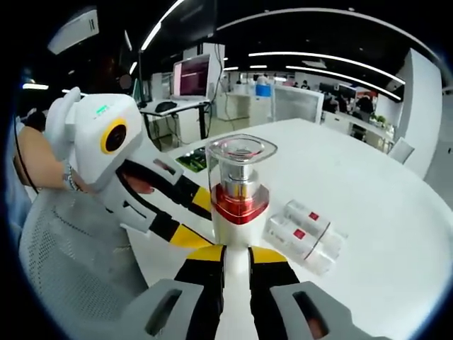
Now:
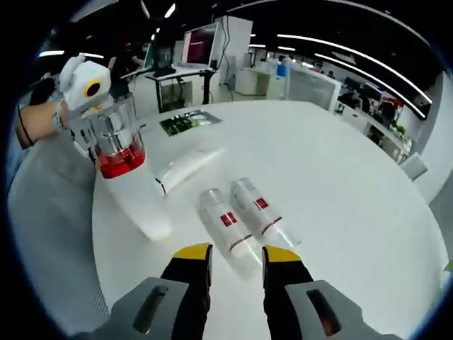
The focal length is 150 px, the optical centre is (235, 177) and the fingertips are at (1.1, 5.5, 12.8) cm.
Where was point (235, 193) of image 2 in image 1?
[289, 214]
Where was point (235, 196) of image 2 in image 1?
[289, 217]
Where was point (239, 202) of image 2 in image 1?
[295, 220]
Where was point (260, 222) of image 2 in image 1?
[317, 230]
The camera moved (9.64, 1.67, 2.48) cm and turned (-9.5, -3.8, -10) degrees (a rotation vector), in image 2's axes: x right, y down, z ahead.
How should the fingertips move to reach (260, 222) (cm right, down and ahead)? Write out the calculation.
In image 1: (317, 230)
Lens distortion: too large to triangulate
Depth ~ 17.6 cm
Right of the camera ~ 3.1 cm
Down from the camera ~ 5.5 cm
Offset = (right, down, depth) - fingertips = (3.1, 5.5, 17.6) - (1.1, 5.5, 12.8) = (2.0, 0.0, 4.8) cm
Would closing now pinch that exact spot? no
